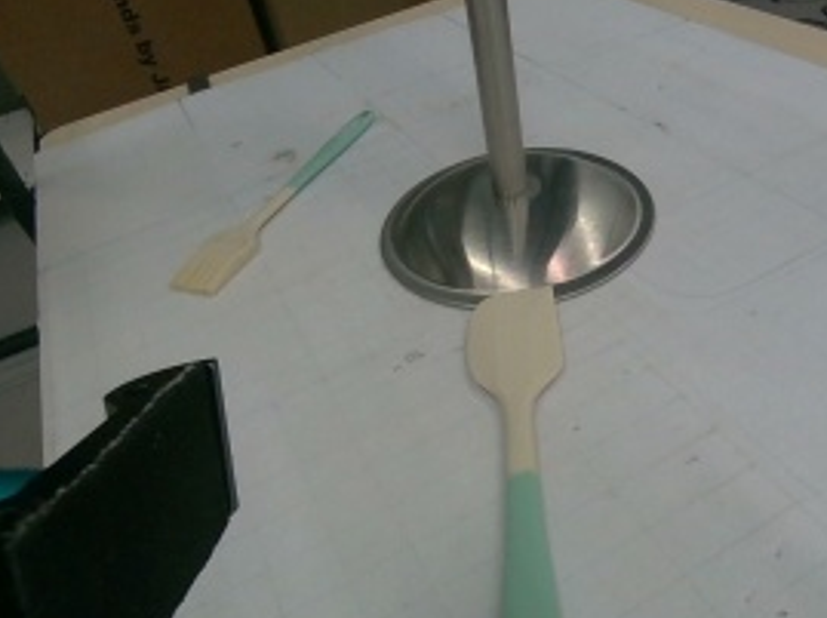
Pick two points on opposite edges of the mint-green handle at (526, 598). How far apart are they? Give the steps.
Actual size ~ 1.6 cm
Opposite edges: (505, 598), (557, 598)
Size in the image = 557 - 505 = 52 px
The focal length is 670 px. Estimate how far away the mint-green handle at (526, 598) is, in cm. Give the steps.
Depth = focal length * actual size / size in the image = 670 * 1.6 / 52 = 20.6 cm
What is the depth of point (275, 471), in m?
0.264
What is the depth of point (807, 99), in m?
0.408
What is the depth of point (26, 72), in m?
1.449
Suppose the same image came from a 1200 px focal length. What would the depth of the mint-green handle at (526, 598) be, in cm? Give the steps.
Depth = focal length * actual size / size in the image = 1200 * 1.6 / 52 = 36.9 cm
